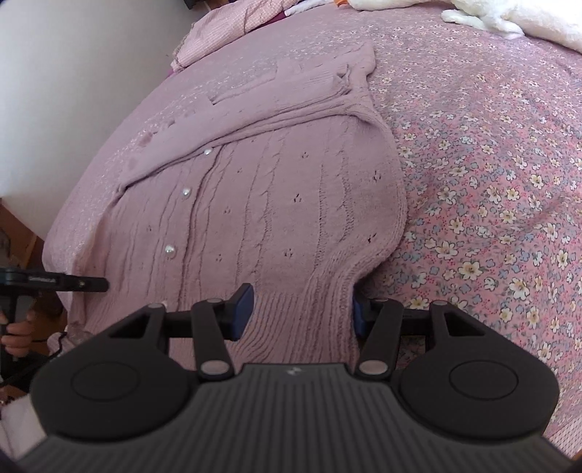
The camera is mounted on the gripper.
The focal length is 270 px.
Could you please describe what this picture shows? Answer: A pink knitted garment with buttons lies partly folded on a floral bedspread, with a black gripper in the foreground and part of a white plush item at the top.
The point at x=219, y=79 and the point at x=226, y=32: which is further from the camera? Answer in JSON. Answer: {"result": "point at x=226, y=32"}
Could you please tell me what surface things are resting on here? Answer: They are resting on a bed with a floral-patterned cover.
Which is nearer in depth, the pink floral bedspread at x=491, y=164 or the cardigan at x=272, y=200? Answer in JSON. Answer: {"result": "pink floral bedspread"}
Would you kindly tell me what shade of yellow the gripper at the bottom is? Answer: It's black, not yellow.
